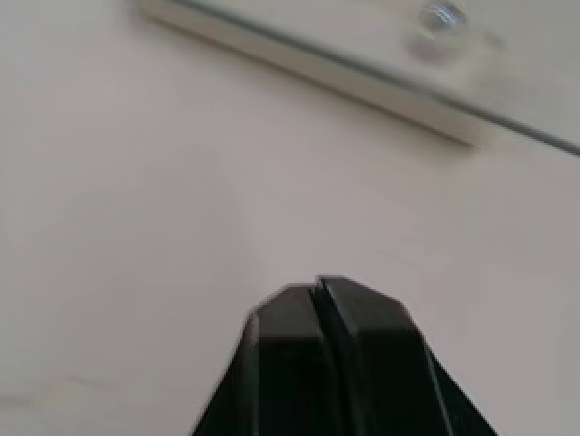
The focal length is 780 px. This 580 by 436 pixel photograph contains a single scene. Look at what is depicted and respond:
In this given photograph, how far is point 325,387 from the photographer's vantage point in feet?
0.228

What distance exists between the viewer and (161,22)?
26.2 cm

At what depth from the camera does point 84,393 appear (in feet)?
0.620

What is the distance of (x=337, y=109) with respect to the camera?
21.9 cm

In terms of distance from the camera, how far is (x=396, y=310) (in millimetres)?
79

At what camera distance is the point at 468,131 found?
198mm

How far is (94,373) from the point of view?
192 millimetres

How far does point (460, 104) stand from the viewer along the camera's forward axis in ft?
0.627

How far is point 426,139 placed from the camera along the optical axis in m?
0.205
